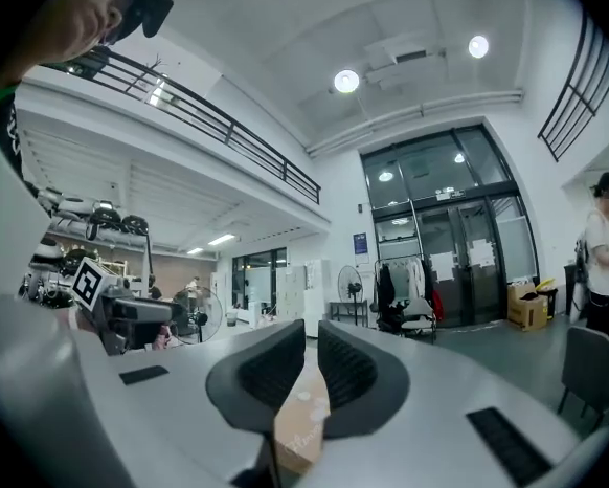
Query: From point (352, 306), how far is point (267, 251)?
A: 346 cm B: 209 cm
Result: A
Query: how far is point (255, 275) from point (253, 126) in real life
A: 732 cm B: 1148 cm C: 298 cm D: 467 cm
Result: D
Query: What's the distance between point (454, 244) and point (449, 181)?
A: 52 cm B: 31 cm C: 149 cm D: 88 cm
Result: C
Query: I need to know which of point (267, 251) and point (352, 306) is farther from the camera.
A: point (352, 306) B: point (267, 251)
Result: B
